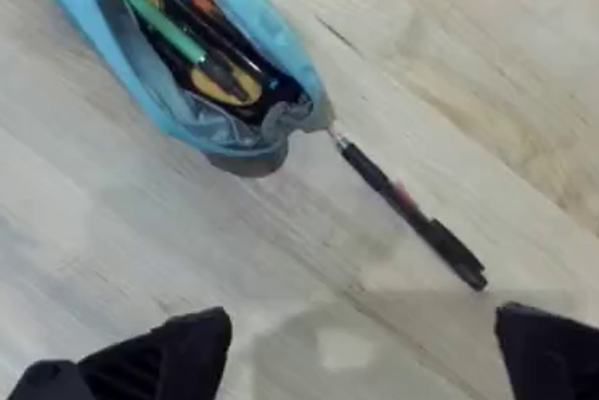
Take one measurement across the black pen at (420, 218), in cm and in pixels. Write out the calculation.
Real size ≈ 14.3 cm
Endpoints: (330, 128), (485, 284)
Size in pixels = √((485 - 330)² + (284 - 128)²) = 220 px
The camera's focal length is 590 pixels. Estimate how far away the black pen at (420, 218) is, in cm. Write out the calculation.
Distance from the camera = focal length × real size / size in pixels = 590 × 14.3 / 220 = 38.4 cm
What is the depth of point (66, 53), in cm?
37.8
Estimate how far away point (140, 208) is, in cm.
37.9
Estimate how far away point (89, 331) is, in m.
0.38
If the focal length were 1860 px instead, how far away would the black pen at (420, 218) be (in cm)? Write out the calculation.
Distance from the camera = focal length × real size / size in pixels = 1860 × 14.3 / 220 = 120.9 cm
